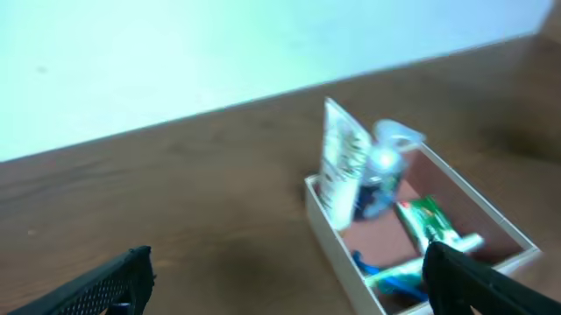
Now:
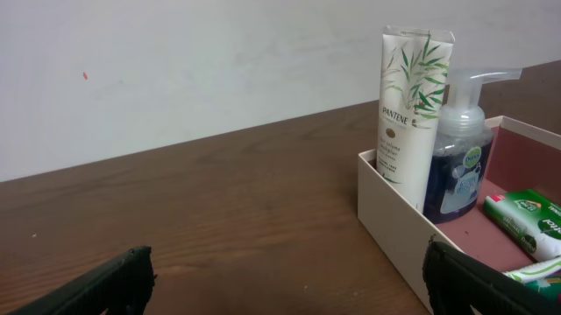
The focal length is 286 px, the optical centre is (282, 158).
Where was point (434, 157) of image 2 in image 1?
[362, 187]
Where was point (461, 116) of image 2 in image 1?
[382, 161]
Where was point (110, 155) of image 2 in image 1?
[78, 140]
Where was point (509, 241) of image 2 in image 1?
[406, 237]
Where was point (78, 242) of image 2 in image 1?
[74, 239]
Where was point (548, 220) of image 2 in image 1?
[429, 226]
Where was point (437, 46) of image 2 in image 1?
[360, 138]
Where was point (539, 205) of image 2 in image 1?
[429, 212]
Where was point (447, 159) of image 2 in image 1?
[370, 187]
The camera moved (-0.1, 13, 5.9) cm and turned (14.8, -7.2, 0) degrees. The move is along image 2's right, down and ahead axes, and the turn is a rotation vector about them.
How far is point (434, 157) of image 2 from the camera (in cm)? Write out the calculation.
In image 1: (362, 187)
Lens distortion: small
With the camera's turn undone = (362, 187) rotated by (-14.8, 7.2, 0) degrees = (409, 269)
Parallax in y = 269 - 157 = 112 px
Pixels from centre = 269 - 158 = 111 px
Depth = (focal length · move down - pixels from centre · move ahead) / parallax = (286 · 13 - 111 · 5.9) / 112 = (3718 - 654.9) / 112 = 3063.1 / 112 = 27.3 cm
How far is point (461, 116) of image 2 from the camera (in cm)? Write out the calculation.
In image 1: (382, 161)
Lens distortion: small
With the camera's turn undone = (382, 161) rotated by (-14.8, 7.2, 0) degrees = (429, 239)
Parallax in y = 239 - 116 = 123 px
Pixels from centre = 239 - 158 = 81 px
Depth = (focal length · move down - pixels from centre · move ahead) / parallax = (286 · 13 - 81 · 5.9) / 123 = (3718 - 477.9) / 123 = 3240.1 / 123 = 26.3 cm
